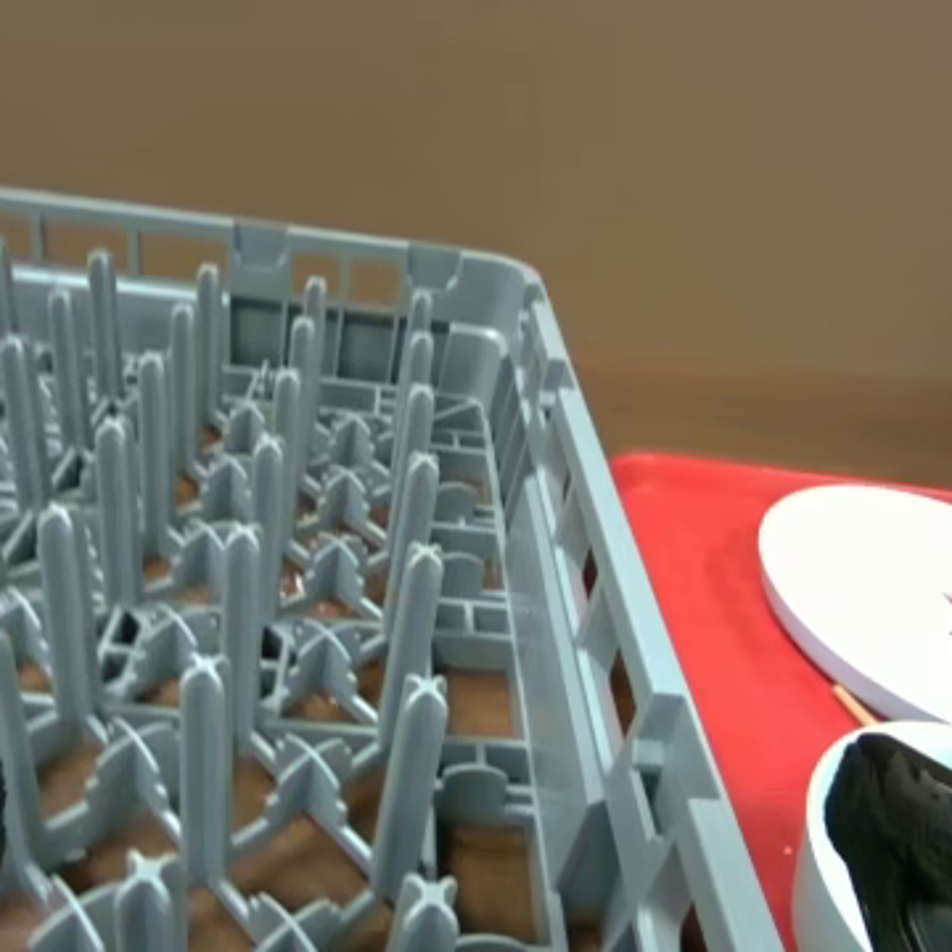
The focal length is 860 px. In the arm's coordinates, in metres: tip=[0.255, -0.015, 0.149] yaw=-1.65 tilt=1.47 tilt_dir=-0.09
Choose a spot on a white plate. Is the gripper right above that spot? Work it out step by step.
White plate: at (871, 546)
Going straight down, the gripper lands: below the picture
Gap right in the picture ≈ 0.254 m
Gap up in the picture ≈ 0.295 m
Picture right, in the arm's axes = (cos(yaw), sin(yaw)) = (cos(-1.65), sin(-1.65)) = (-0.079, -0.997)
Picture up, in the arm's axes = (-sin(yaw), cos(yaw)) = (0.997, -0.079)
Move = gap right × picture right + gap up × picture up = 0.254 × (-0.079, -0.997) + 0.295 × (0.997, -0.079) = (0.274, -0.277) m
Goal = tip + move = (0.255, -0.015) + (0.274, -0.277) = (0.529, -0.292) m
Distance to move = √(0.274² + (-0.277)²) = 0.390 m
Lined up (within 0.02 m)? 0.390 ≥ 0.02, so no
